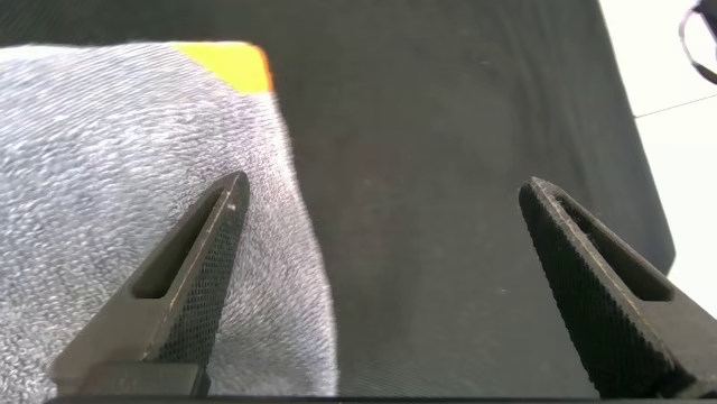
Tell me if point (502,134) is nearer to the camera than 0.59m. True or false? True.
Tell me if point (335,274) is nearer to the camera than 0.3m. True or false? True.
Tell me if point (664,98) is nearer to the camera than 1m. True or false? True.
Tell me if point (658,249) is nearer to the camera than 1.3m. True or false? True.
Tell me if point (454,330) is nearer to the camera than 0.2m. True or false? False.
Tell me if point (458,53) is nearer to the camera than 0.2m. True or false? False.
